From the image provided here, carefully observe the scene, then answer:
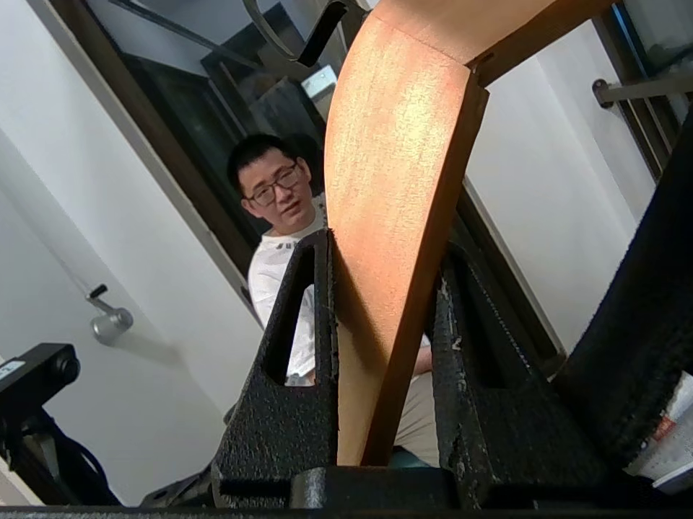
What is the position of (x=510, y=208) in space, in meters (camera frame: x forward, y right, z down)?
(1.370, 0.479, -0.149)

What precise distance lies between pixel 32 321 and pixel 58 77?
0.689m

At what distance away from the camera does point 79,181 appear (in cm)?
136.7

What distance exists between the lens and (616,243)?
1389 mm

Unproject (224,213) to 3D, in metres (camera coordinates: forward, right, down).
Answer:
(1.500, -0.397, -0.148)

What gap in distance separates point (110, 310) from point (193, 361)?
35.3cm

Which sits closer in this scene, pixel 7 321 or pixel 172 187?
pixel 7 321

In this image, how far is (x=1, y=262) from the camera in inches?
43.95

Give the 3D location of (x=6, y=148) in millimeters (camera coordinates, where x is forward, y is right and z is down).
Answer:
(1287, -960, -312)

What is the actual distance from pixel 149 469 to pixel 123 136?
3.094ft

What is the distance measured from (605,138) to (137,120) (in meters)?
1.372

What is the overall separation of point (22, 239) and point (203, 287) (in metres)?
0.497

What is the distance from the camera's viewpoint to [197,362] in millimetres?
1532

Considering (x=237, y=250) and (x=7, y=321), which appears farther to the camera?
(x=237, y=250)

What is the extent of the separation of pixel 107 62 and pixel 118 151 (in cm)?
26.6

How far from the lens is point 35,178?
1332mm

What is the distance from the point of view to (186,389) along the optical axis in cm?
150.0

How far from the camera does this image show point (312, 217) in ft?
3.990

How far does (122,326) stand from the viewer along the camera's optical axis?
4.229 ft

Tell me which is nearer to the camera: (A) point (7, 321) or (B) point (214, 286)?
(A) point (7, 321)

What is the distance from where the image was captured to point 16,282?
1128 mm
